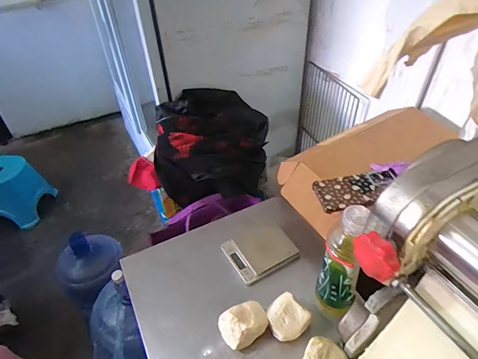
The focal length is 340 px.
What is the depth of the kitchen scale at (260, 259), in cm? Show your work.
Edge pixels: (233, 267), (288, 236)
Physical size ≈ 12.4 cm
Size in pixels = sqrt((288 - 233)^2 + (267 - 236)^2) = 63 px
Distance = focal length * physical size / size in pixels = 340 * 12.4 / 63 = 66.9 cm
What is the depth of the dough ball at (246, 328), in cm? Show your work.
Edge pixels: (222, 337), (264, 309)
Physical size ≈ 8.3 cm
Size in pixels = sqrt((264 - 222)^2 + (337 - 309)^2) = 50 px
Distance = focal length * physical size / size in pixels = 340 * 8.3 / 50 = 56.4 cm
